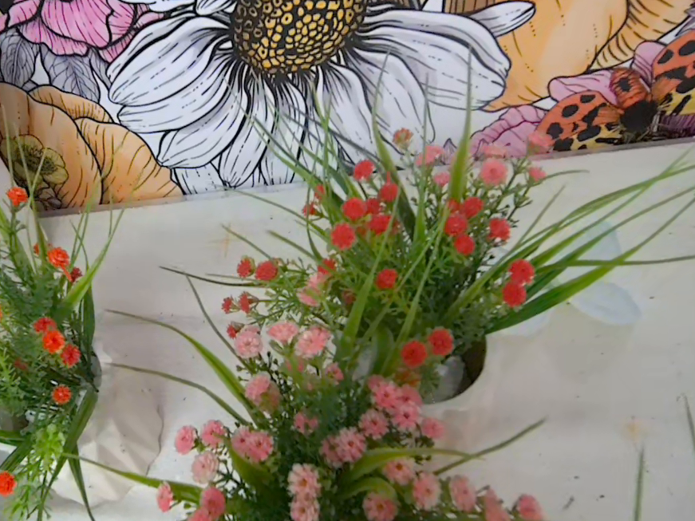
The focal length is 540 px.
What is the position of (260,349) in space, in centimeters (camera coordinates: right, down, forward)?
(-3.6, 3.4, 21.0)

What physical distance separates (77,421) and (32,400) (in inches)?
1.20

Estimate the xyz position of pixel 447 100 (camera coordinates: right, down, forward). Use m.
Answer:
(0.072, -0.114, 0.457)

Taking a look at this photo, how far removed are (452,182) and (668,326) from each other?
0.219 metres

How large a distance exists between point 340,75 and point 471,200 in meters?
0.232

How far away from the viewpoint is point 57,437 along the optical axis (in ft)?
0.755

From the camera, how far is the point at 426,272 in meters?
0.231

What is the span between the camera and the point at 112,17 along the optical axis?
390mm

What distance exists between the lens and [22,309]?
0.227 meters

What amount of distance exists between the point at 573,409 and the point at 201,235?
0.305 meters

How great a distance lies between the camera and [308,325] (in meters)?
0.225

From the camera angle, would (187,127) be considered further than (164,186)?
No

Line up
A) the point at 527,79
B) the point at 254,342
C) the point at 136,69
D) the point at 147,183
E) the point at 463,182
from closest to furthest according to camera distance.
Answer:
1. the point at 254,342
2. the point at 463,182
3. the point at 136,69
4. the point at 527,79
5. the point at 147,183

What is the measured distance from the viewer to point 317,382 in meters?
0.202

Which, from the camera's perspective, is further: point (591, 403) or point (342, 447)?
point (591, 403)

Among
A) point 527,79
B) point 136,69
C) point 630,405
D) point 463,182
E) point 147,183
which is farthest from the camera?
point 147,183

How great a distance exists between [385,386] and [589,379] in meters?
0.222

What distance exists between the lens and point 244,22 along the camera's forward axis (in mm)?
400

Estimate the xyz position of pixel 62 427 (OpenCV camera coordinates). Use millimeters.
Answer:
(-140, 76, 237)

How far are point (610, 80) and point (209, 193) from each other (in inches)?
13.06

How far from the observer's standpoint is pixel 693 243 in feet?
1.367

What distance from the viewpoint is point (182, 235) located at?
464 millimetres

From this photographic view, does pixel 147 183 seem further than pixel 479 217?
Yes
